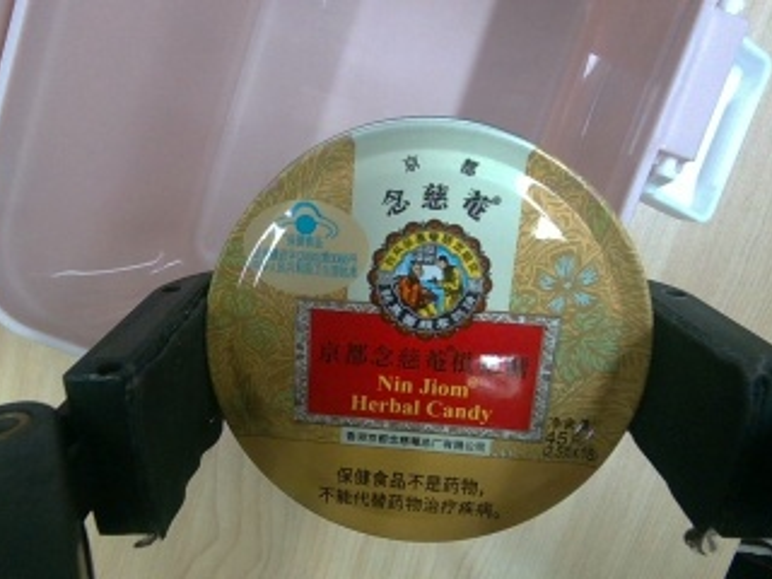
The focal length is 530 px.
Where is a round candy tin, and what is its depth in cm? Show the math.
Location: (428, 326)
Opposite edges: (276, 179), (579, 483)
Apparent size = sqrt((579 - 276)^2 + (483 - 179)^2) = 429 px
True size ≈ 6.8 cm
Depth = focal length * true size / apparent size = 530 * 6.8 / 429 = 8.4 cm
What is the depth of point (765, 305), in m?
0.237
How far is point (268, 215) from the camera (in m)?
0.079
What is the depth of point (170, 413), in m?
0.074
